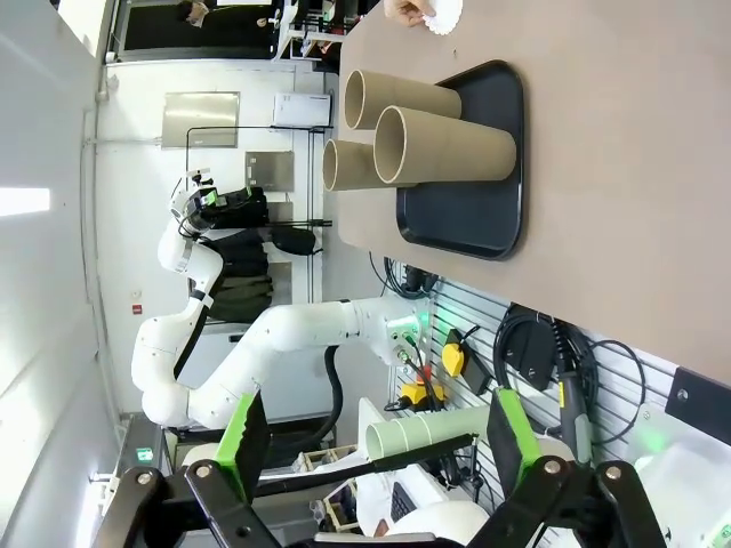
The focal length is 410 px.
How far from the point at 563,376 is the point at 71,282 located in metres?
3.730

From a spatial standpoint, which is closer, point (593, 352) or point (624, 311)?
point (624, 311)

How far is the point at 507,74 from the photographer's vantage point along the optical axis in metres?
0.458

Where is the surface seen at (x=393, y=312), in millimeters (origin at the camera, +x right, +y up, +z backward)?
(65, -60, -1017)

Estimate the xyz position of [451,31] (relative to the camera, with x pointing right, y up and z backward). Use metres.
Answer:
(0.134, 0.406, -0.560)

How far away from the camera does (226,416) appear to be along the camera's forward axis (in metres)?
0.871

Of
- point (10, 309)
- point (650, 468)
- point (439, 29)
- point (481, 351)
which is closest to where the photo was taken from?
point (650, 468)

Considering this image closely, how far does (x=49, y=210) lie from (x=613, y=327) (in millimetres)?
3528

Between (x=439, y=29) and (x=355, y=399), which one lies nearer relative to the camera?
(x=439, y=29)

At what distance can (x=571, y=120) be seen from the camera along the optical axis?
381 mm

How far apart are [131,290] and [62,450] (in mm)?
1902

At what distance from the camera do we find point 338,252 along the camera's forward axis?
4.036 m

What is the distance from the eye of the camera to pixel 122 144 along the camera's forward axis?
349.7 centimetres

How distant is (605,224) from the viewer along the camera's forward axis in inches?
14.03

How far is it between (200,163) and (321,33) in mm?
1877

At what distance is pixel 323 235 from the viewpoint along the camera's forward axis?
443.0 centimetres

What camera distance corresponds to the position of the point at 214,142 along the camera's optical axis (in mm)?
3846

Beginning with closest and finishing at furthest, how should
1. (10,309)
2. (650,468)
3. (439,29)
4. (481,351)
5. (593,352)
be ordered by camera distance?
(650,468), (593,352), (439,29), (481,351), (10,309)

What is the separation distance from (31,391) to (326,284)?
313.7cm

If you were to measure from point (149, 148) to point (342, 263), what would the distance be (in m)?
2.294

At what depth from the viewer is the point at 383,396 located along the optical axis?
10.502 feet

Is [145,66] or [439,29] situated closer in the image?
[439,29]

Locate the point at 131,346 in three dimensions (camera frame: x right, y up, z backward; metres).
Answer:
(-2.488, -0.622, -3.882)
